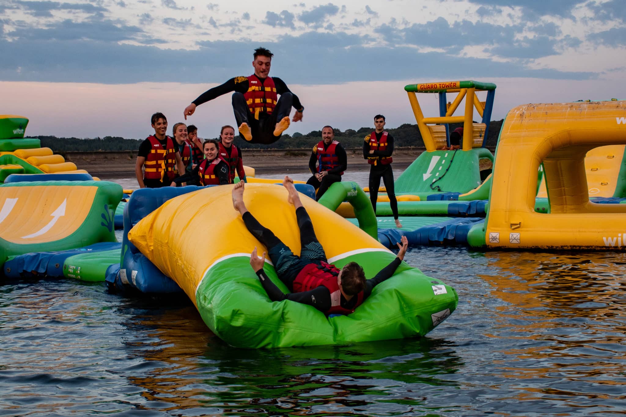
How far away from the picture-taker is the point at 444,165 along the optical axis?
15680 mm

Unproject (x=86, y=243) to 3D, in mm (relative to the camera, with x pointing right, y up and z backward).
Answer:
(-2800, -434, -8344)

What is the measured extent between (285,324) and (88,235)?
4931 mm

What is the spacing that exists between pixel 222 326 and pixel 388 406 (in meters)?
1.24

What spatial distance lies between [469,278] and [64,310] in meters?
3.74

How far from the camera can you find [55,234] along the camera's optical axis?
324 inches

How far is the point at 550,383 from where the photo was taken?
142 inches

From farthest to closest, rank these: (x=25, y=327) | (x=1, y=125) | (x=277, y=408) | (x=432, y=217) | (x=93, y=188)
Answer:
(x=1, y=125), (x=432, y=217), (x=93, y=188), (x=25, y=327), (x=277, y=408)

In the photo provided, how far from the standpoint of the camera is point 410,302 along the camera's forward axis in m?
4.39

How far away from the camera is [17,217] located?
8.59 m

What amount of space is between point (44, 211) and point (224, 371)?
571cm

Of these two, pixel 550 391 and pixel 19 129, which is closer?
pixel 550 391

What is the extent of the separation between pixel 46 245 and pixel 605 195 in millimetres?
9959

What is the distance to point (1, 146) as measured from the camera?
54.4 ft

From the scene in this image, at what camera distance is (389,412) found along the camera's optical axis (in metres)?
3.22

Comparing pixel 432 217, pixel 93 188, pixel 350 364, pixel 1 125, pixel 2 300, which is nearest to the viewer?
pixel 350 364

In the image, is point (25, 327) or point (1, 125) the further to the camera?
point (1, 125)

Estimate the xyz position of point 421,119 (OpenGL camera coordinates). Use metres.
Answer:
(2.64, 2.15, -16.38)

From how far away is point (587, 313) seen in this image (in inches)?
201

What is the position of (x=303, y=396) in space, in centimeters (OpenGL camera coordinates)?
(-5, -96, -345)

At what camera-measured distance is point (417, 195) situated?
14.4 metres

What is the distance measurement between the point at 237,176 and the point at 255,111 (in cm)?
641
